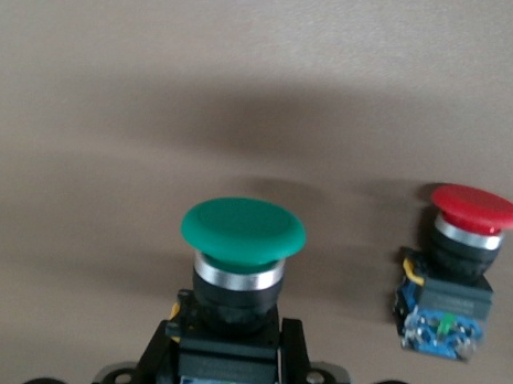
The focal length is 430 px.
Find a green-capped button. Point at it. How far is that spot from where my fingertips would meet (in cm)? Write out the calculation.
Where the fingertips would meet: at (232, 345), depth ≈ 16.4 cm
Green-capped button: at (247, 233), depth ≈ 13.3 cm
Forward = object depth − fingertip depth = 13.3 − 16.4 = -3.1 cm
Right of the fingertips ≈ 0.7 cm
Down from the fingertips ≈ -4.6 cm
Distance = √(forward² + right² + down²) = √((-3.1)² + 0.7² + (-4.6)²) = 5.6 cm
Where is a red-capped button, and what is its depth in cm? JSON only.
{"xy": [472, 210], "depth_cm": 18.4}
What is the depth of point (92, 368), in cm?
26.1
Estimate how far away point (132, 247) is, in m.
0.235
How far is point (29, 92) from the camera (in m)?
0.216
